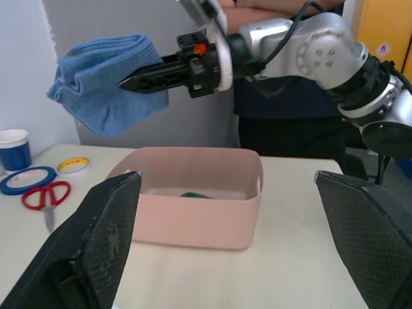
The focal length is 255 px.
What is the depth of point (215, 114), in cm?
85.5
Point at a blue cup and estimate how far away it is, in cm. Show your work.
Location: (14, 148)
Edges: (15, 129), (15, 170)
Apparent size = 170 - 129 = 41 px
Real size ~ 10.4 cm
Distance from the camera = focal length * real size / apparent size = 255 * 10.4 / 41 = 64.7 cm
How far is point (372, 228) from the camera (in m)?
0.07
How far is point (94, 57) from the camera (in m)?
0.24
